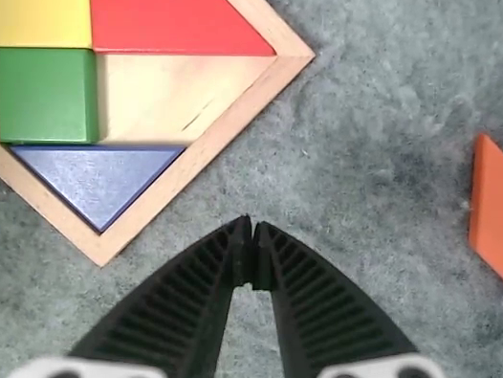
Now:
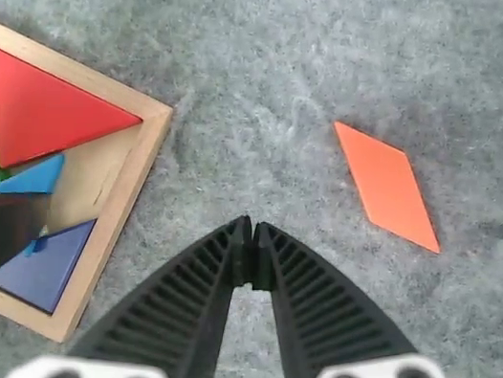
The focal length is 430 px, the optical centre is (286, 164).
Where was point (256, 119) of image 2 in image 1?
[399, 99]
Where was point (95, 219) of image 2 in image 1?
[184, 147]
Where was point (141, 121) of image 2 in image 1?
[274, 54]
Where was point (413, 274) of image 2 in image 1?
[488, 312]
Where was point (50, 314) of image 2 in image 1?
[99, 233]
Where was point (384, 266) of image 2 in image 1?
[464, 296]
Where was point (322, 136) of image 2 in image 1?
[462, 144]
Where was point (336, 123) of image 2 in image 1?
[480, 135]
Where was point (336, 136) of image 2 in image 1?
[474, 148]
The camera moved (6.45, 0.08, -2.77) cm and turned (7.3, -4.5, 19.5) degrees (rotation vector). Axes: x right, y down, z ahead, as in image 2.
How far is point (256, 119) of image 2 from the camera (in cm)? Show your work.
In image 1: (399, 99)
Lens distortion: small
Corrected for the turn = (399, 99) rotated by (-7.3, 4.5, -19.5) degrees = (414, 113)
Parallax in x = 414 - 256 = 158 px
Pixels from centre = 414 - 286 = 128 px
Depth = (focal length * move right - pixels from centre * move ahead) / parallax = (430 * 6.45 - 128 * (-2.77)) / 158 = (2773.5 - (-354.56)) / 158 = 3128.06 / 158 = 19.8 cm
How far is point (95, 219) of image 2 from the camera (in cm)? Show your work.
In image 1: (184, 147)
Lens distortion: small
Corrected for the turn = (184, 147) rotated by (-7.3, 4.5, -19.5) degrees = (227, 230)
Parallax in x = 227 - 95 = 132 px
Pixels from centre = 227 - 286 = -59 px
Depth = (focal length * move right - pixels from centre * move ahead) / parallax = (430 * 6.45 - (-59) * (-2.77)) / 132 = (2773.5 - 163.43) / 132 = 2610.07 / 132 = 19.8 cm
